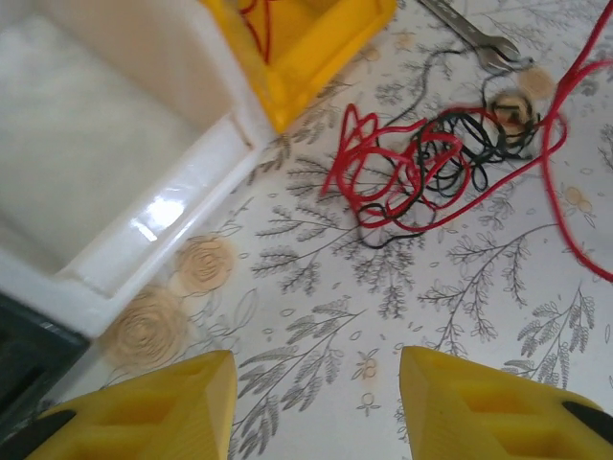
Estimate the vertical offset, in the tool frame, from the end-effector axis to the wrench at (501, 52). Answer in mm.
Up 71 mm

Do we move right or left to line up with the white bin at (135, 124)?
Left

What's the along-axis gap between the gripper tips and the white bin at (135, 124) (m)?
0.141 m

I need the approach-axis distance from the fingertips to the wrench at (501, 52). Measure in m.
0.224 m

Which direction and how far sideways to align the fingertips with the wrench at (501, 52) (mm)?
Right 134 mm

